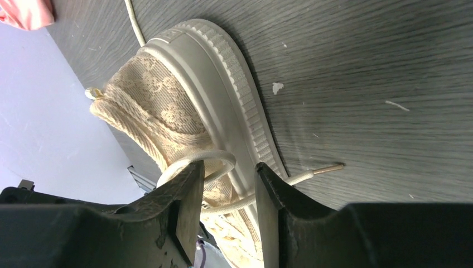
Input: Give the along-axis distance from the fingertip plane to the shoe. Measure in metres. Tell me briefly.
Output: 0.020 m forward.
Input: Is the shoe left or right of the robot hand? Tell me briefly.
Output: Should be left.
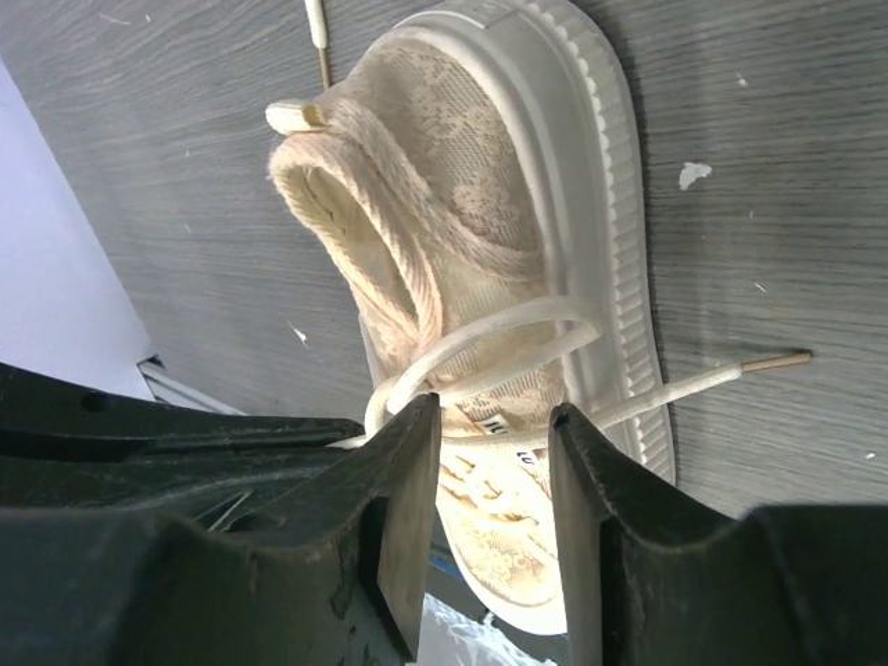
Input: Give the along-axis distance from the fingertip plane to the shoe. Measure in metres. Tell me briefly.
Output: 0.039 m forward.
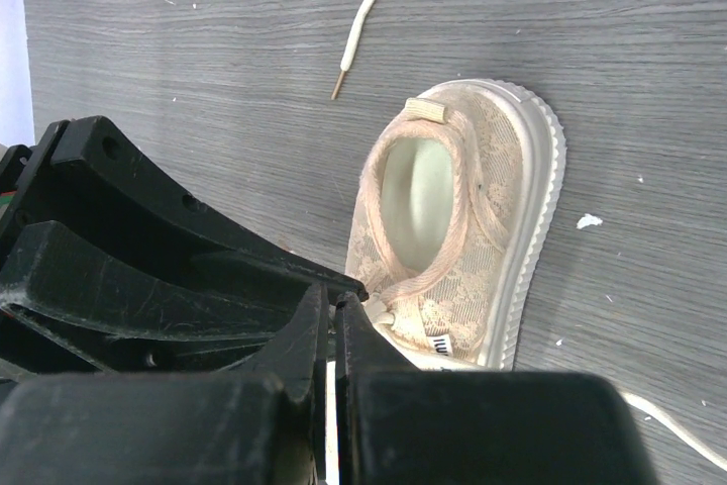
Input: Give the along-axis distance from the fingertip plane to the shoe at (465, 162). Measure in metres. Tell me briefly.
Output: 0.038 m forward.
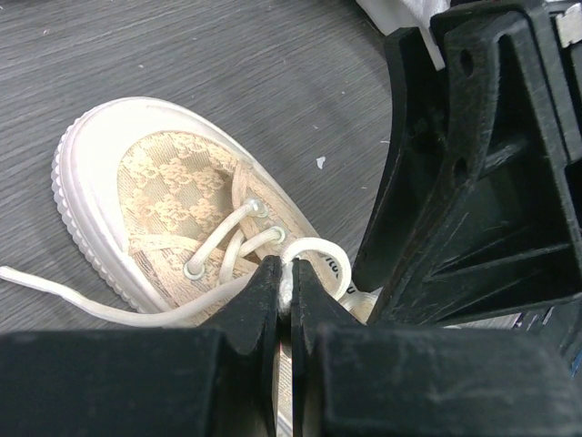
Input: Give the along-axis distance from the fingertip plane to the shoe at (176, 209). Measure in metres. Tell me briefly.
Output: 0.044 m forward.
